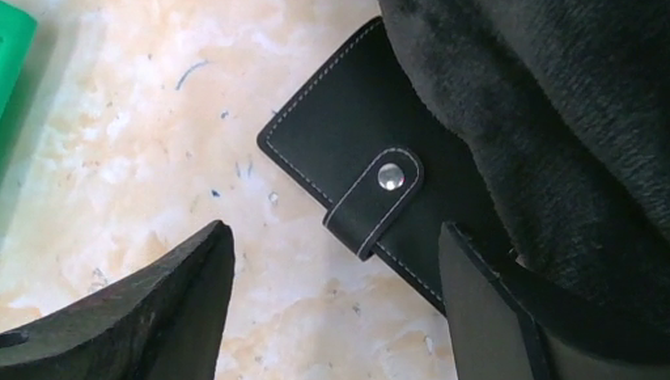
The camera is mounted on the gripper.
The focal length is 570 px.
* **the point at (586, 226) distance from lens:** 12 centimetres
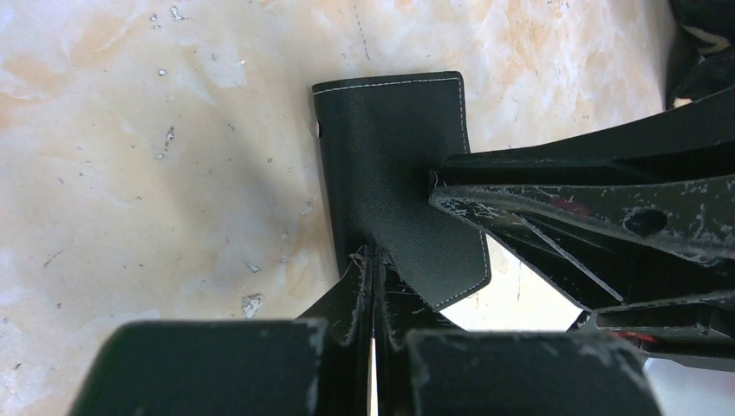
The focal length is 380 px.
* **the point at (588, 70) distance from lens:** 26 centimetres
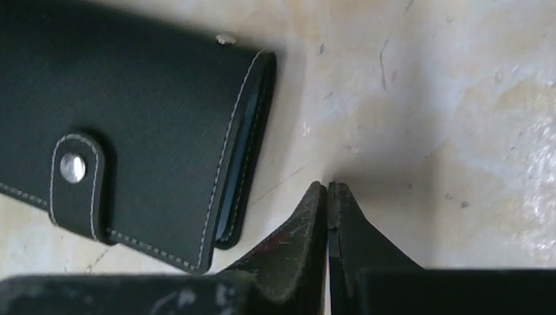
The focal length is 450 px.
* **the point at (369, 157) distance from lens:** 15 centimetres
